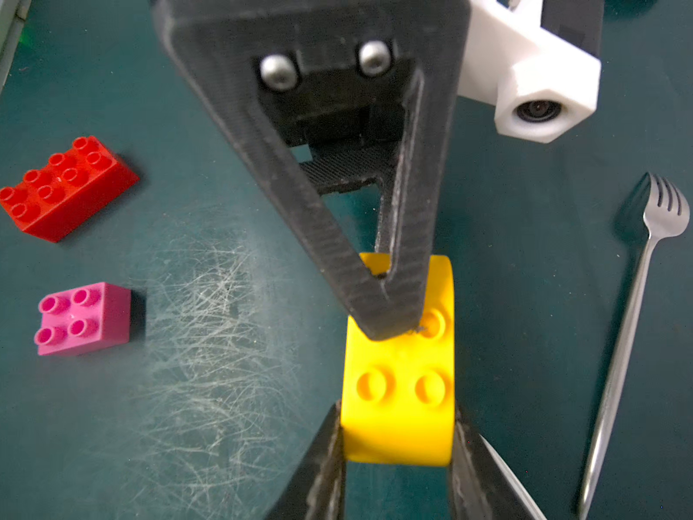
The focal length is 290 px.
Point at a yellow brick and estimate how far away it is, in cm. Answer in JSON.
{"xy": [398, 387], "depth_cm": 8.5}
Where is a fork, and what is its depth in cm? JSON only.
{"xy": [664, 215], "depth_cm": 20.2}
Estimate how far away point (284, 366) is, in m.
0.18
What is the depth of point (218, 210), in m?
0.21
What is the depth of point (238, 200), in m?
0.21
